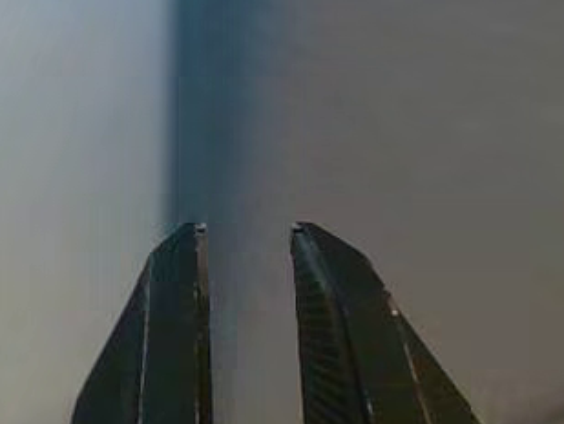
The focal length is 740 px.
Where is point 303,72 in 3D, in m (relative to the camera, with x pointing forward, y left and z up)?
(0.301, -0.008, 0.057)

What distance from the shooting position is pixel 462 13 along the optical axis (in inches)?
12.78

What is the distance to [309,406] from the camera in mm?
94

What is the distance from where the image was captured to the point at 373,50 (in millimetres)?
312

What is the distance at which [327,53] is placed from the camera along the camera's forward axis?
0.988 feet

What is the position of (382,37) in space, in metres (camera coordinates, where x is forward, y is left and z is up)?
(0.310, -0.041, 0.072)

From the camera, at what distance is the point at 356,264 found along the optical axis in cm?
9.9

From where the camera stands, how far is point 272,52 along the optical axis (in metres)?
0.287

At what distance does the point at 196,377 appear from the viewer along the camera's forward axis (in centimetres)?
7.6

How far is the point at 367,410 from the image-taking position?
76 millimetres

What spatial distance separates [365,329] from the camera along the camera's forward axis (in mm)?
85

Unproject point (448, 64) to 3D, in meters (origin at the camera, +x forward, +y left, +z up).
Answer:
(0.339, -0.073, 0.066)

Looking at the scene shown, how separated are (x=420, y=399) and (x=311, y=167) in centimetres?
25.9
